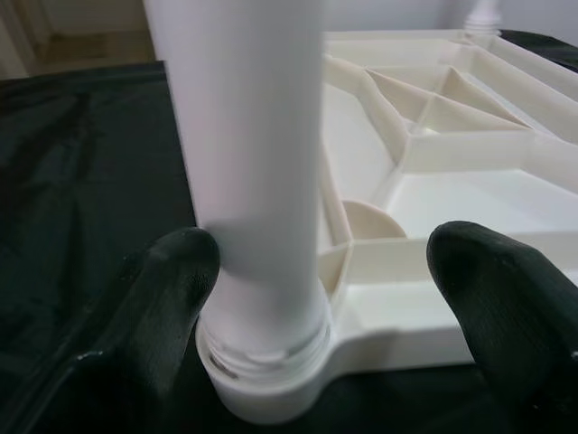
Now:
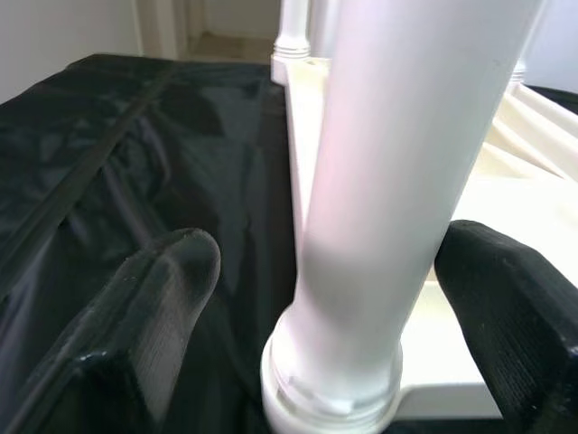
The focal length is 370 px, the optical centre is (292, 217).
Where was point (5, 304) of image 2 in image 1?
out of view
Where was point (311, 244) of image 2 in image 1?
moved
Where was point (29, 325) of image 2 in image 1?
out of view
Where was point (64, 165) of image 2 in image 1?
out of view
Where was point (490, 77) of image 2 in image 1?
moved
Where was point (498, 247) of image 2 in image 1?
on the gripper
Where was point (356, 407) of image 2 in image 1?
moved
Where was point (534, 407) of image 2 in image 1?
on the gripper
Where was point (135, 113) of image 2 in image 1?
out of view
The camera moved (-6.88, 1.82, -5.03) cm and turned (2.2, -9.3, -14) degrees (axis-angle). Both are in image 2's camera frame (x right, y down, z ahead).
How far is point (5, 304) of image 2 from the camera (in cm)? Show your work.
In image 1: out of view, so can't triangulate
Estimated depth ≈ 18.1 cm
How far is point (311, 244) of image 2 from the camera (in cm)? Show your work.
In image 1: it moved, so can't triangulate
Estimated depth ≈ 9.7 cm
